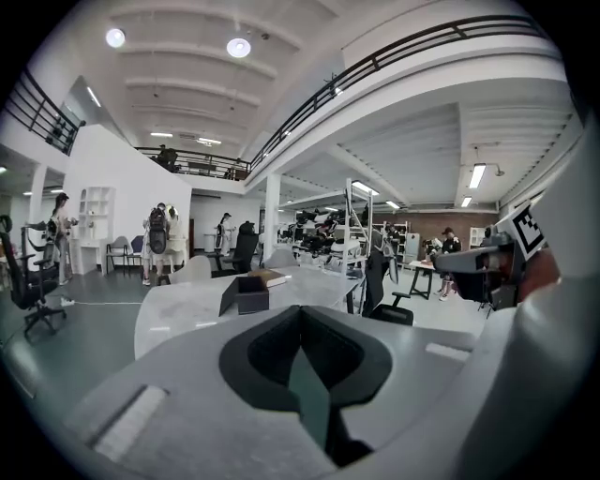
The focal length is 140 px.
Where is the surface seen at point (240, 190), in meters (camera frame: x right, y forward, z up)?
(-2.203, 4.994, 1.760)

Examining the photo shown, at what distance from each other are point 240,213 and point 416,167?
6162 millimetres

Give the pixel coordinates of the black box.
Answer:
[247, 292]

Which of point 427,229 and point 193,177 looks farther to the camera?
point 427,229

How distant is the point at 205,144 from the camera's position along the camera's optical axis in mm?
5971

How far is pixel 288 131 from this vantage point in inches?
123.37

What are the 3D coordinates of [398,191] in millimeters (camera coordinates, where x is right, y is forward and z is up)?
(3472, 4215, 1589)

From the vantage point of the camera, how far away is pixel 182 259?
2680 mm

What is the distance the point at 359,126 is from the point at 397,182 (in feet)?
9.795

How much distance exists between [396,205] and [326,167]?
340.8 cm

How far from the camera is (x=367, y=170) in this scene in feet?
9.445

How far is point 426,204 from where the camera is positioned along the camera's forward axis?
15.335 feet

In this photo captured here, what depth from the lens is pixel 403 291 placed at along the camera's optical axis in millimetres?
2990

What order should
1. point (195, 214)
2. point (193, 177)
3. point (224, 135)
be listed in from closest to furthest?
point (193, 177) < point (195, 214) < point (224, 135)

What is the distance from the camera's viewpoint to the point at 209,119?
478.2 centimetres

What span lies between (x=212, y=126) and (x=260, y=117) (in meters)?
2.995

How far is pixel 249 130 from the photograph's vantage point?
17.911 feet

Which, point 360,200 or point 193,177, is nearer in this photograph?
point 360,200
